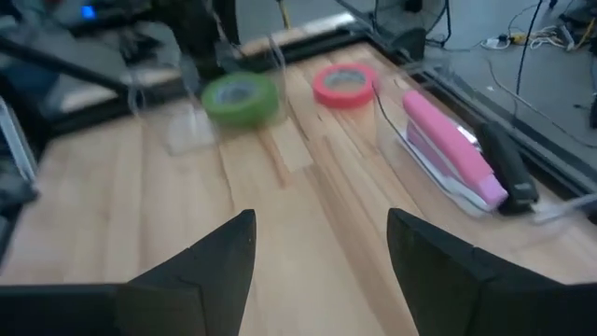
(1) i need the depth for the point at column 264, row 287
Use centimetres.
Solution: 34.8 centimetres
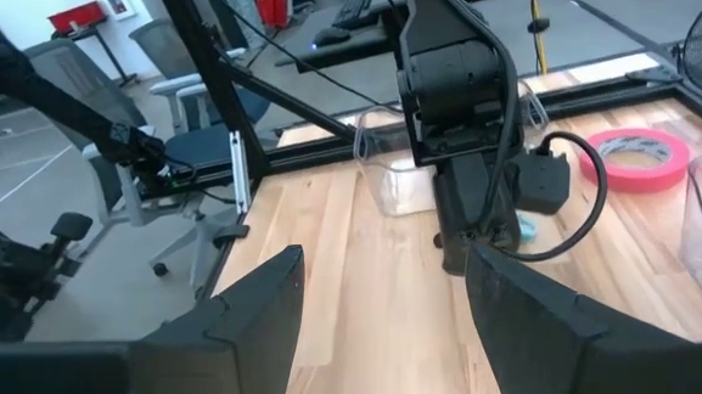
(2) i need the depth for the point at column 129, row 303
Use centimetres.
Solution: 191.0 centimetres
